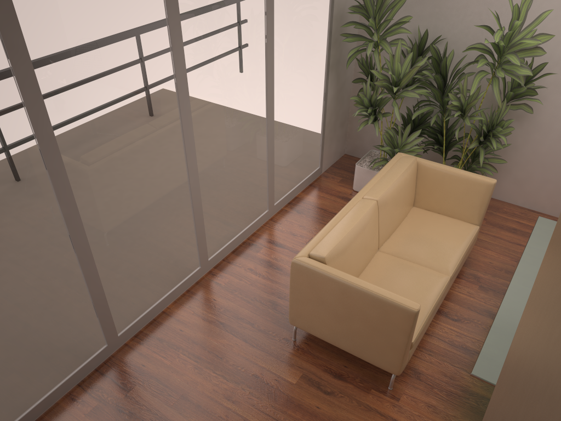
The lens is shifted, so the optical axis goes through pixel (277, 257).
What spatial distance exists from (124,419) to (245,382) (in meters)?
0.83

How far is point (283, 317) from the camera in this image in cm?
384

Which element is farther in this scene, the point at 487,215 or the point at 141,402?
the point at 487,215

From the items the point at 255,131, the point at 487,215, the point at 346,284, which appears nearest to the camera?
the point at 346,284

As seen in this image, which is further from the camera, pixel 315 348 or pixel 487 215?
pixel 487 215

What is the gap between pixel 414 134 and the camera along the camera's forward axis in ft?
15.0

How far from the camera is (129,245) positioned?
3.28 meters

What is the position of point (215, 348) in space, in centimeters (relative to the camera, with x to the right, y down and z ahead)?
(-46, 68, 359)

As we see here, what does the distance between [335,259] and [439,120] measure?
8.12 ft

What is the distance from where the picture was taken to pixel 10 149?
234 cm

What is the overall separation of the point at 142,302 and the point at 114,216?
2.69 feet

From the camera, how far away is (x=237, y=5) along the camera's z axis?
3.32m

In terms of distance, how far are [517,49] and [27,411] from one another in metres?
4.34

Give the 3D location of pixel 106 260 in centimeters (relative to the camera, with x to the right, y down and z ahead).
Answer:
(-111, 2, 315)

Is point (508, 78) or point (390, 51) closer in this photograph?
point (390, 51)

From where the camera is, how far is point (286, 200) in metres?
5.02

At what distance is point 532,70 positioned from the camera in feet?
13.3

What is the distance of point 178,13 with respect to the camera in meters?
2.90

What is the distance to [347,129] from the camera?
571 centimetres

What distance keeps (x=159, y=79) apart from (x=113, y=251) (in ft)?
3.71

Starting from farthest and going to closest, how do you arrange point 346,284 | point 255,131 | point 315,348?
point 255,131 → point 315,348 → point 346,284

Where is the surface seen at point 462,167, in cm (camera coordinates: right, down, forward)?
(179, -87, 467)

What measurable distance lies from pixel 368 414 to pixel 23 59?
110 inches
